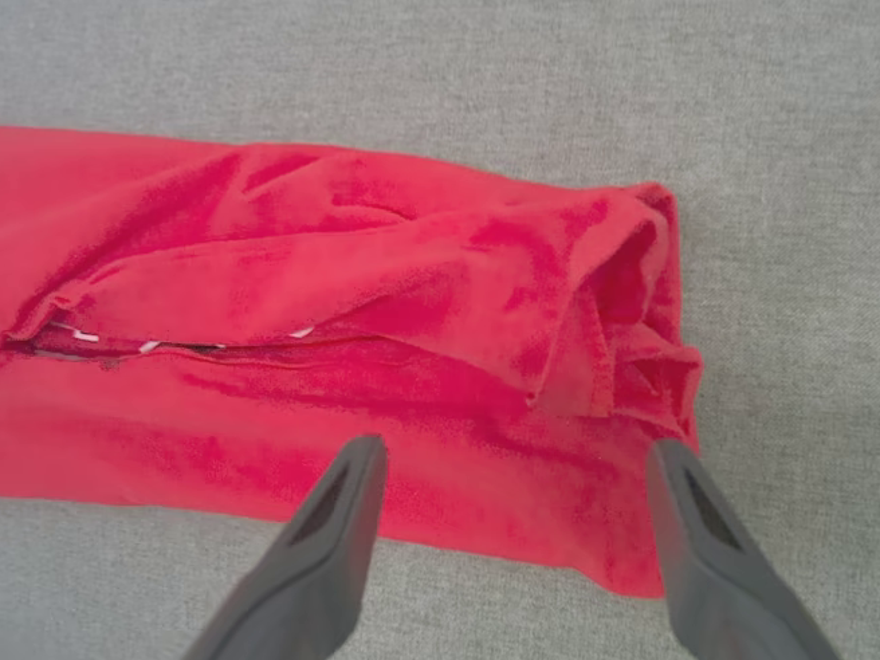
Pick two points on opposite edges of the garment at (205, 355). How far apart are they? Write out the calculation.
Actual size ~ 12.8 cm
Endpoints: (188, 509), (229, 145)
Apparent size = sqrt((229 - 188)**2 + (509 - 145)**2) = 366 px
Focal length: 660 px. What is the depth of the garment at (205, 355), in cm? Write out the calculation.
Depth = focal length * actual size / apparent size = 660 * 12.8 / 366 = 23.1 cm
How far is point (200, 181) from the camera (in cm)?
22.9
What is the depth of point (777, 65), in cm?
20.4
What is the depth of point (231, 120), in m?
0.258
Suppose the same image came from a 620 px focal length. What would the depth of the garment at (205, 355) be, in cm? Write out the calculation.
Depth = focal length * actual size / apparent size = 620 * 12.8 / 366 = 21.7 cm
